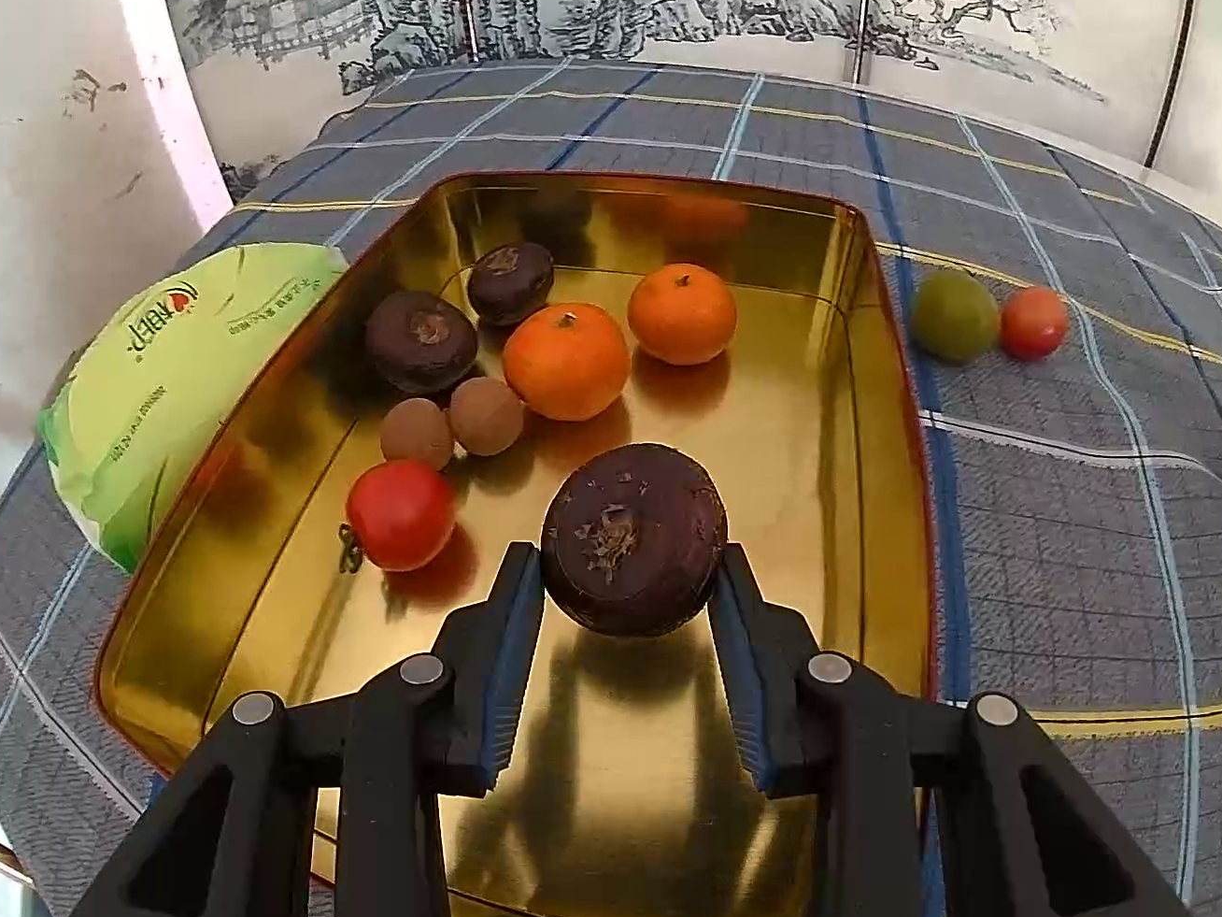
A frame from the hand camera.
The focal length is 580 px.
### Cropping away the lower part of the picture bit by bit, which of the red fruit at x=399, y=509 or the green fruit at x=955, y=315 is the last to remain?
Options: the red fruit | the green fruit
the green fruit

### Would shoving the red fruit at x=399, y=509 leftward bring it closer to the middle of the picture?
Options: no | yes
no

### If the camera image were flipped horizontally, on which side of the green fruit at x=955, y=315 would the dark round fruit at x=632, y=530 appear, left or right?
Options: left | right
right

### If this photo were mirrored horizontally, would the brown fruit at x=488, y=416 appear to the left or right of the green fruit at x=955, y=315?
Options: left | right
right

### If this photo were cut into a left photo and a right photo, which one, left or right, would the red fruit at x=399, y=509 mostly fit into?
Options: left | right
left

